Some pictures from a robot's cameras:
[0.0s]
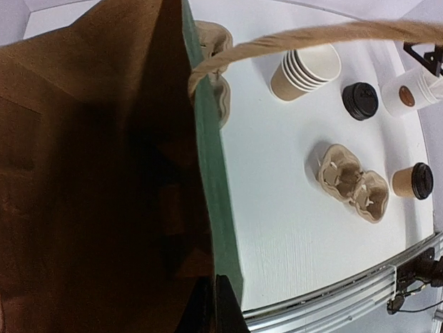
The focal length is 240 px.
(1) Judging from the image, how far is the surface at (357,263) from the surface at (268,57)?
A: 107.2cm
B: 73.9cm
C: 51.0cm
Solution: C
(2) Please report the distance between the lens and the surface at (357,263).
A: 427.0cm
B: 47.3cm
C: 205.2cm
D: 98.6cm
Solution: B
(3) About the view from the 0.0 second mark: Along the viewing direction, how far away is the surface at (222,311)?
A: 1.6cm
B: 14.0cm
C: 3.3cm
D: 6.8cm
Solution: D
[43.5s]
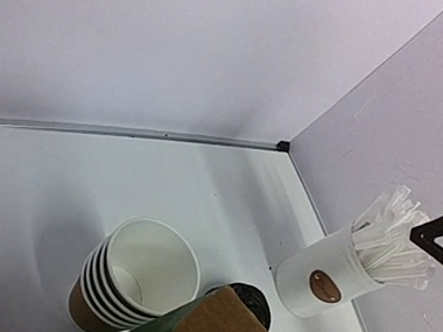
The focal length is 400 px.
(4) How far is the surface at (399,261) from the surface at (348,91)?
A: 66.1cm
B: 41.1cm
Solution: B
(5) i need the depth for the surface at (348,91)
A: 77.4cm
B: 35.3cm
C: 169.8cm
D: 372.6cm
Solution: A
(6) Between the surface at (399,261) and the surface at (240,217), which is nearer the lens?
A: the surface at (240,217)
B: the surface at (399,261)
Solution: B
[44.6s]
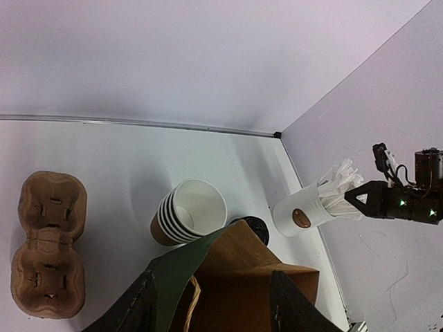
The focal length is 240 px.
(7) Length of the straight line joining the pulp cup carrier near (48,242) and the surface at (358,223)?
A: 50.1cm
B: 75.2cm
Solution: B
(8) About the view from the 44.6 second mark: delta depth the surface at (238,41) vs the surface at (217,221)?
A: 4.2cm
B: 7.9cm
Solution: B
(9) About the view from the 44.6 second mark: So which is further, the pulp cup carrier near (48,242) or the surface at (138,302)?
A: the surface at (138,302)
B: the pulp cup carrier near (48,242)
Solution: B
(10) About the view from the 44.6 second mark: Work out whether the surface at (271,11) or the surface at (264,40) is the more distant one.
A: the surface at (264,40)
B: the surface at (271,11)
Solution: A
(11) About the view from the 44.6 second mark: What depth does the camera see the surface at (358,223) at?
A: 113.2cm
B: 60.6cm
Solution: B
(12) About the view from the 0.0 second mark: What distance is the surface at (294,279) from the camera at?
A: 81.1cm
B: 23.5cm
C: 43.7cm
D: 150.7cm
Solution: C
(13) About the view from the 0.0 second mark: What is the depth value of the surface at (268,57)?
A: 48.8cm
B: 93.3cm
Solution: A
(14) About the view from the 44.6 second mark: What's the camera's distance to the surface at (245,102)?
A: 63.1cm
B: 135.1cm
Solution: A
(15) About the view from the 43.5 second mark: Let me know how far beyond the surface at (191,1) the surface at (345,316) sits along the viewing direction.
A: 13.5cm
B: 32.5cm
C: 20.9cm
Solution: C
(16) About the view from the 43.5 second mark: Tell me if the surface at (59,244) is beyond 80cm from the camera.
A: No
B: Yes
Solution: A
